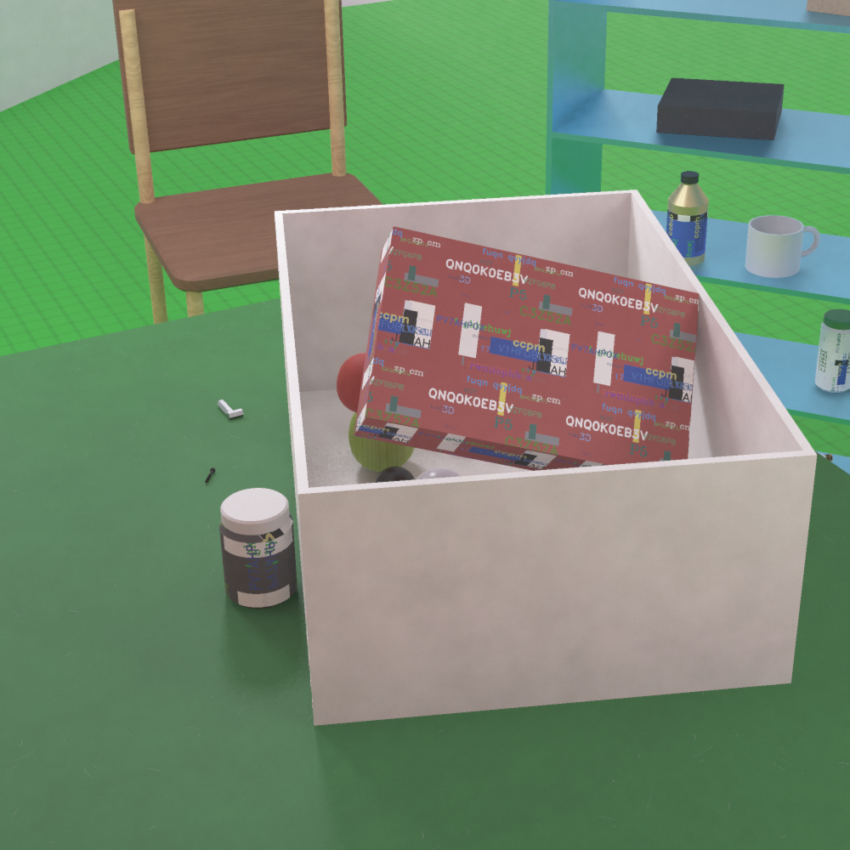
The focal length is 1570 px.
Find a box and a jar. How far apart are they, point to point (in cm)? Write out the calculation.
Box: at (524, 359), depth ~ 141.7 cm
Jar: at (257, 548), depth ~ 138.7 cm
Offset in the image plane ~ 29.2 cm
Depth offset = 141.7 - 138.7 = 3.0 cm
Distance = sqrt(offset in the image plane**2 + depth offset**2) = sqrt(29.2**2 + 3.0**2) = 29.4 cm
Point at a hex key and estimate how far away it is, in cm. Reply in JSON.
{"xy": [229, 410], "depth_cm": 174.7}
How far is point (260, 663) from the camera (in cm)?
135.3
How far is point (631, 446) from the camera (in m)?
1.42
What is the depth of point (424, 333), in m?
1.40
